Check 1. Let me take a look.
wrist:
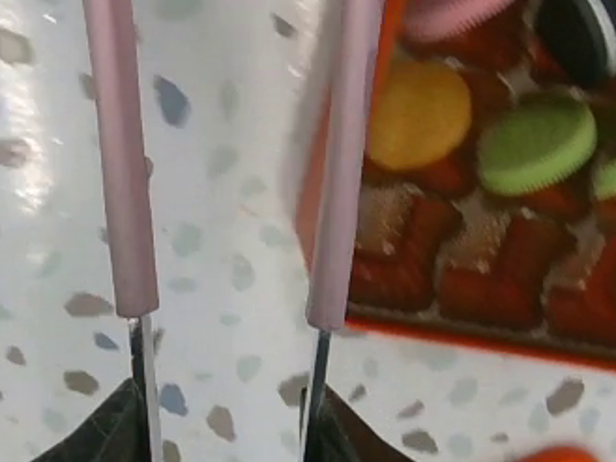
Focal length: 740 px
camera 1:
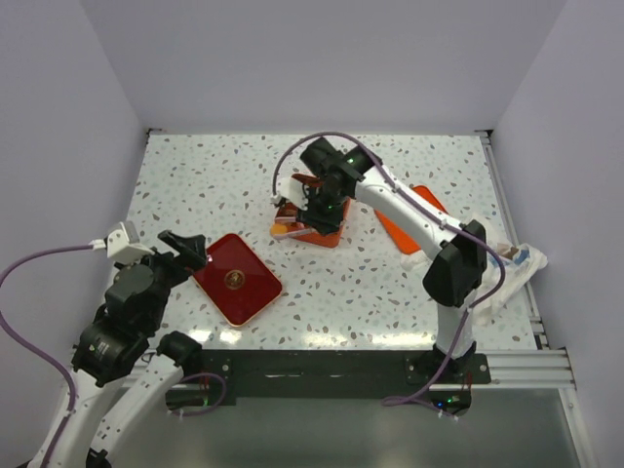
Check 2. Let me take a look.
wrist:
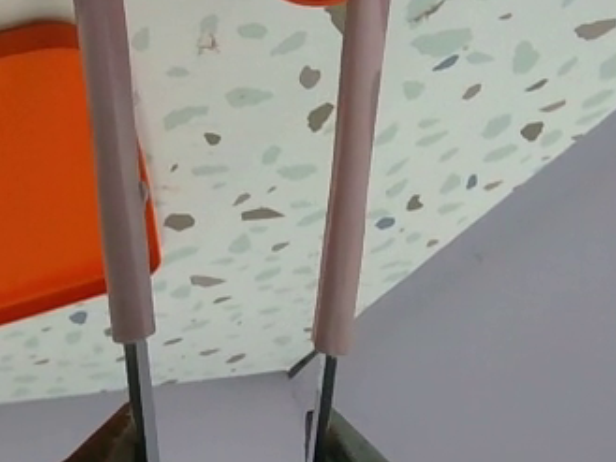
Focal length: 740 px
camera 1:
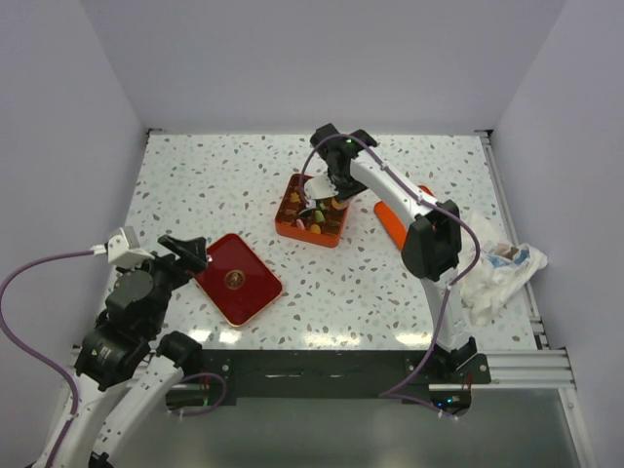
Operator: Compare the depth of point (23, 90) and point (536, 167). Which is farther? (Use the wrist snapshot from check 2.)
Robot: point (536, 167)
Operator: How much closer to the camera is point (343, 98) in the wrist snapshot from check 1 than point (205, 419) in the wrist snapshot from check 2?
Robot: 537 mm
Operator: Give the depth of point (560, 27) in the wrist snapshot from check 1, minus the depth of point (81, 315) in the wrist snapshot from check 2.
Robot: -182 mm
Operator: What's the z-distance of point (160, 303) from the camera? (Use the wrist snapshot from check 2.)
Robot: 451 mm
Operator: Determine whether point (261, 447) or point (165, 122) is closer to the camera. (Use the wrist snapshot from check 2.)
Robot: point (165, 122)
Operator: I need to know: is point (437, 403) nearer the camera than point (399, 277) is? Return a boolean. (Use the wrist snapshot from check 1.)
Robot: false
